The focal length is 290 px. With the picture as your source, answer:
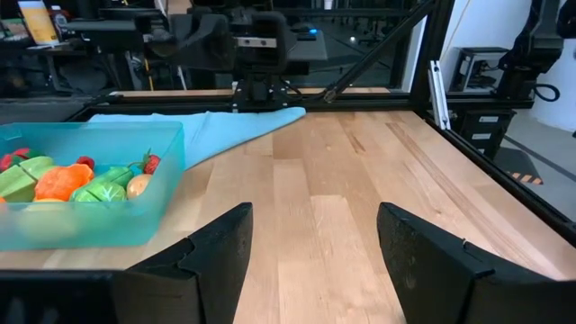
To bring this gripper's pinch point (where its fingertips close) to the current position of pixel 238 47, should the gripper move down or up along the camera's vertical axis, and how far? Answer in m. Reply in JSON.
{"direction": "up", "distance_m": 0.156}

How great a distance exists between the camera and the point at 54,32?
1637 mm

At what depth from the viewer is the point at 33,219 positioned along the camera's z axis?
0.906 ft

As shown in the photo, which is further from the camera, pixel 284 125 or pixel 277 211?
pixel 284 125

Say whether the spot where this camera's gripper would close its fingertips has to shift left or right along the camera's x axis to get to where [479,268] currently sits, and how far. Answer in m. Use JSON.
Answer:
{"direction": "right", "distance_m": 0.030}

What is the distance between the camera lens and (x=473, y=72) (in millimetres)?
2966

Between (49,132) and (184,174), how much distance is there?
0.664 feet

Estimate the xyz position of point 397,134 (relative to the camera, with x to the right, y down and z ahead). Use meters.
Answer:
(0.204, -0.058, 0.556)

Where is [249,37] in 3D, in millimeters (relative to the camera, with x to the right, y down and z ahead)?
(-46, -145, 330)

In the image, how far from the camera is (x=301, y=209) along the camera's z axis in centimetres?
36.3

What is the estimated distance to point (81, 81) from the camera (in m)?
2.228

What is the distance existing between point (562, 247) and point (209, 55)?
0.436m

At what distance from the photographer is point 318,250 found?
12.05 inches

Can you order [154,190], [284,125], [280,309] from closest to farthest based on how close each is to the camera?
[280,309], [154,190], [284,125]

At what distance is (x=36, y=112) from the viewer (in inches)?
108.01

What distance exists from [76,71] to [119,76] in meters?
0.641

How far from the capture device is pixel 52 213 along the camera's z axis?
0.899 feet

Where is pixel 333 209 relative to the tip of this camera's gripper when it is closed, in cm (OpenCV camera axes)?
(4.3, 3.6, 25.5)

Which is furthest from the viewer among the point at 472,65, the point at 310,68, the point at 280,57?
the point at 472,65

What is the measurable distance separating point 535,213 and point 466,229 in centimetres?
11.4

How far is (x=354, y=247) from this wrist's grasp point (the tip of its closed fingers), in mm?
220

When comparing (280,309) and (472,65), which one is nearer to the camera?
(280,309)

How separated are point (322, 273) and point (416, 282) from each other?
0.708ft

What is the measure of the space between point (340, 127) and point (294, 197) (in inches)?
9.65

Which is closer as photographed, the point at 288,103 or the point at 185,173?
the point at 185,173

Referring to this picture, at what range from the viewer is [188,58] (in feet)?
0.972

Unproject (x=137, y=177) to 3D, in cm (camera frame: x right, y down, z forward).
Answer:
(-18.6, 1.6, 35.1)
